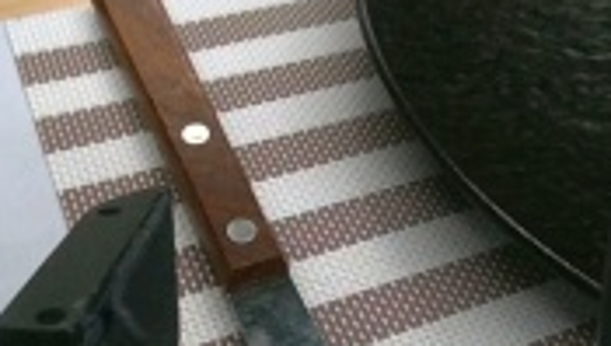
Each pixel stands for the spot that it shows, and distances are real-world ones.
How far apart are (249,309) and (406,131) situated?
0.213ft

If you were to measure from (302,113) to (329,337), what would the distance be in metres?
0.060

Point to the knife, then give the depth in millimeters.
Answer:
[249,249], 146 millimeters

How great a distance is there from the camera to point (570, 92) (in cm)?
18.3

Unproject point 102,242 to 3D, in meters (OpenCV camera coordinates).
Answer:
(-0.022, 0.008, 0.084)

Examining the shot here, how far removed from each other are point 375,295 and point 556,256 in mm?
38

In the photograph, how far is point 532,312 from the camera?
15.5cm

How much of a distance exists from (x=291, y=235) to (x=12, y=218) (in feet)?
0.193

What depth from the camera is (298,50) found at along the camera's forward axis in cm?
20.1

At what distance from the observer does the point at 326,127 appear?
18.4cm

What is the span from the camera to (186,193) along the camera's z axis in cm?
15.9

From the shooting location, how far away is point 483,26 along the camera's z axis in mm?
191

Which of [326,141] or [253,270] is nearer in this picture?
[253,270]

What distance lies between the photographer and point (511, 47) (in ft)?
0.620

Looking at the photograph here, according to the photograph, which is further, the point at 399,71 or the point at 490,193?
the point at 399,71

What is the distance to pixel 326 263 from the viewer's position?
0.159 metres

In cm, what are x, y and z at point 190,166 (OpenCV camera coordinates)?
(-2.4, -0.1, 15.9)

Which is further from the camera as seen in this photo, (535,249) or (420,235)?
(420,235)
